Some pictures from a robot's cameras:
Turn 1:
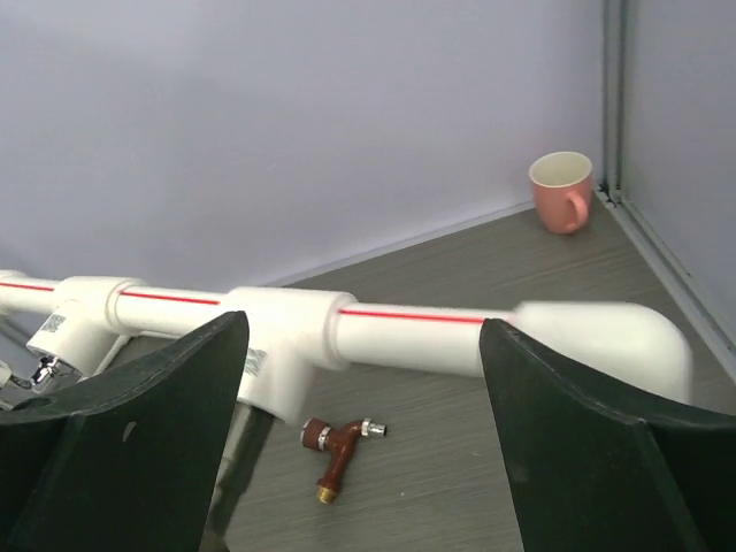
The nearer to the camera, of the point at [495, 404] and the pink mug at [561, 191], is the point at [495, 404].
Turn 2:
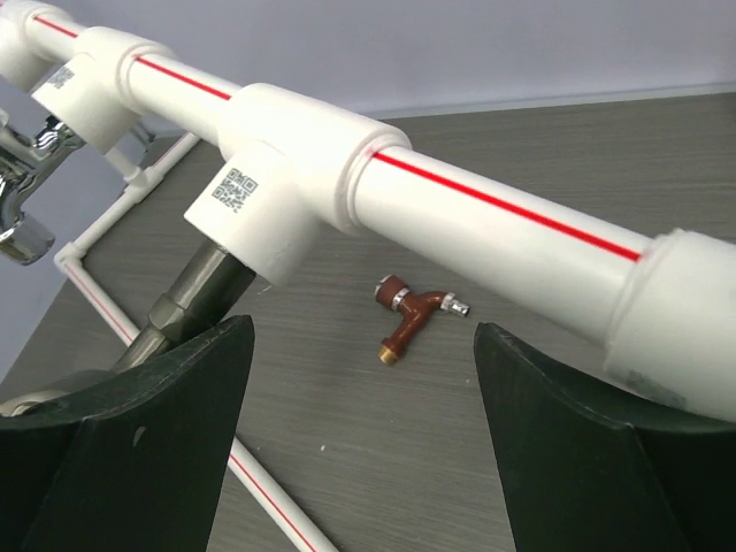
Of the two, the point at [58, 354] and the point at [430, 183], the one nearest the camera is the point at [430, 183].
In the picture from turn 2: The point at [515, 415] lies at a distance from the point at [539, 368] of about 1.7 centimetres.
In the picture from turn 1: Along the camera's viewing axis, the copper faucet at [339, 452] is 55.0 centimetres out.
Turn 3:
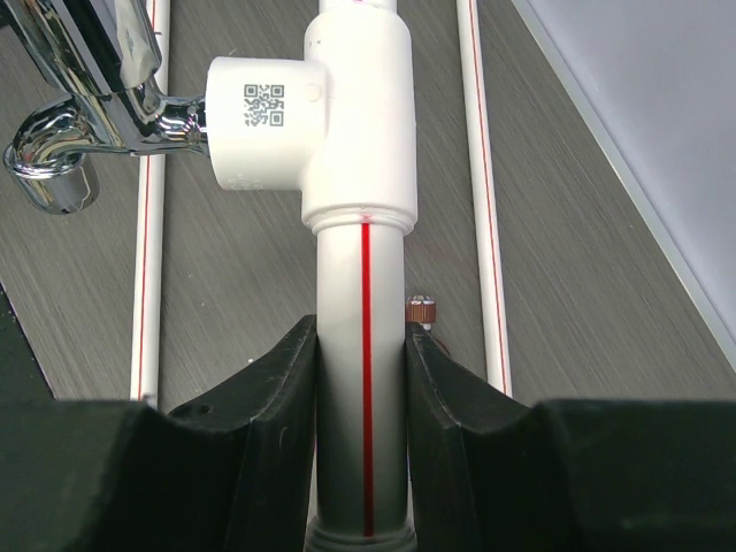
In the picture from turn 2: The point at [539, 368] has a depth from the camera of 9.8 centimetres.
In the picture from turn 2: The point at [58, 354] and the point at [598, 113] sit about 87.2 centimetres from each other.
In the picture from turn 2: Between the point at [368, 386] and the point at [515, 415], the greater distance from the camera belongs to the point at [368, 386].
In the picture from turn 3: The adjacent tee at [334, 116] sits 12.4 centimetres from the camera.
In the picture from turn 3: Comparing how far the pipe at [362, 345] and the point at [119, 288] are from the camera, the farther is the point at [119, 288].
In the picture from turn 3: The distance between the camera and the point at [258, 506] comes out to 6.4 centimetres.
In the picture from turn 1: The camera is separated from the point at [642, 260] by 60.7 centimetres.
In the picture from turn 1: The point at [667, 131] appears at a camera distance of 56.3 centimetres.
